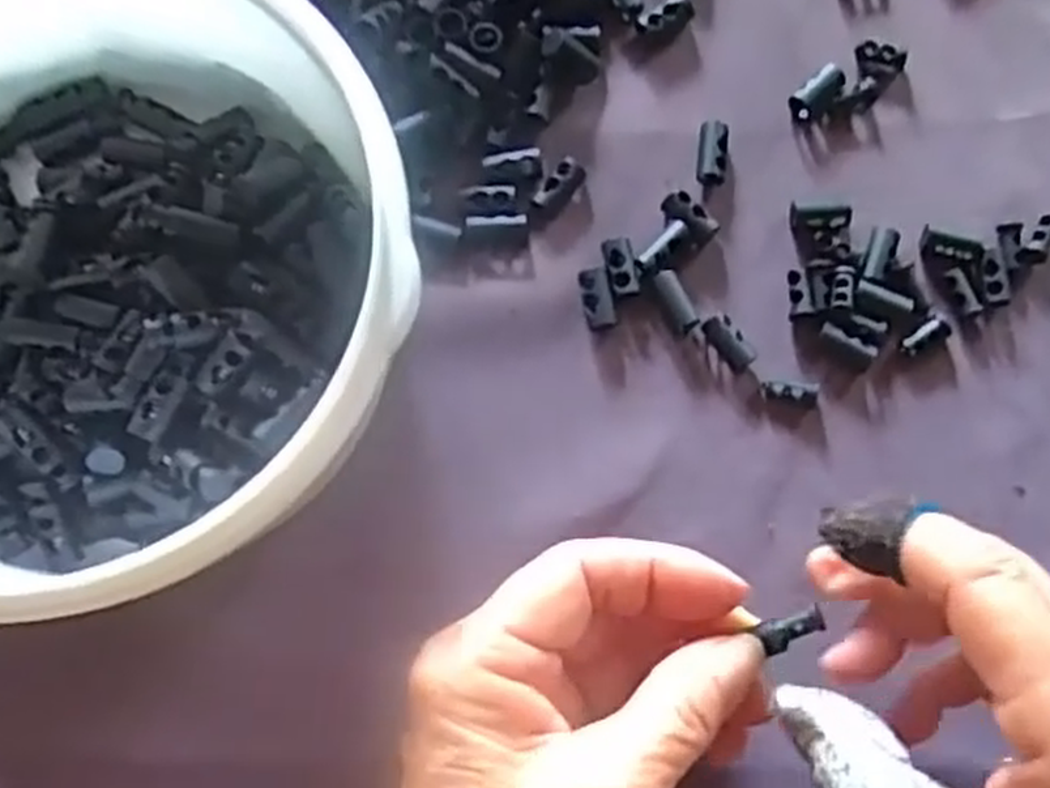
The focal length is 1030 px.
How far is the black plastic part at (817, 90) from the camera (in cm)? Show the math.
Opposite edges: (792, 119), (845, 74)
Real span ≈ 2.2 cm
Apparent span = √((845 − 792)² + (119 − 74)²) = 70 px
Distance from the camera = focal length × real span ÷ apparent span = 1030 × 2.2 ÷ 70 = 32.4 cm
